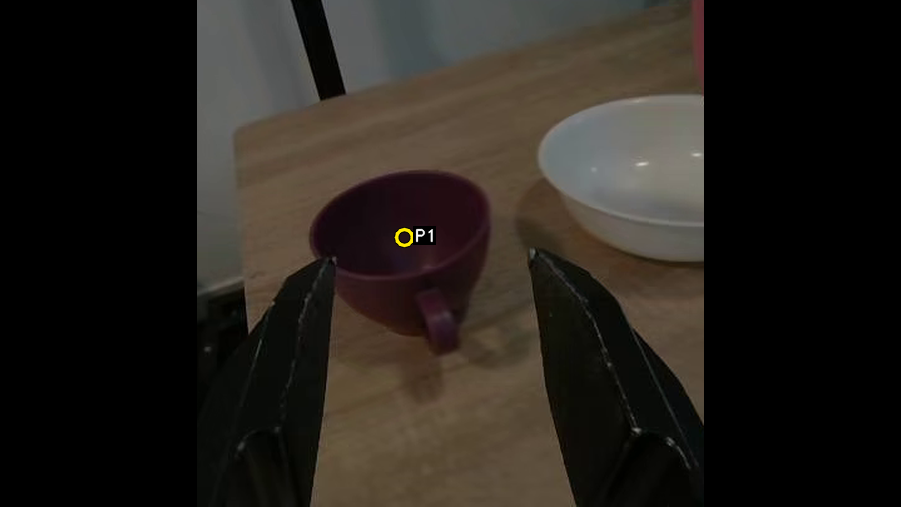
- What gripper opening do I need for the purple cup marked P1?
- about 9.6 cm
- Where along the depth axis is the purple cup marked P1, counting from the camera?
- about 30.6 cm
